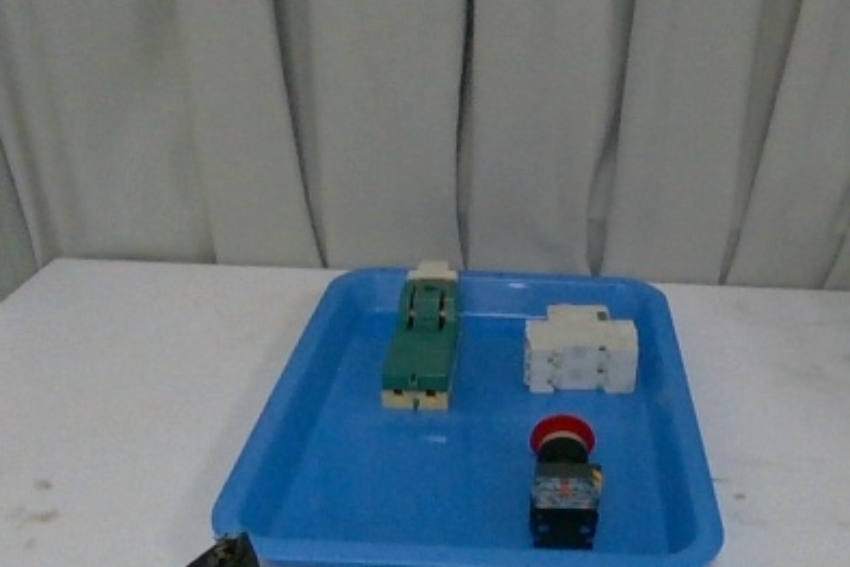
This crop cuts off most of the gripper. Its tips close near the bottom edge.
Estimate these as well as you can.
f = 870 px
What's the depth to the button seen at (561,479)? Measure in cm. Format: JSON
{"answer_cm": 47.3}
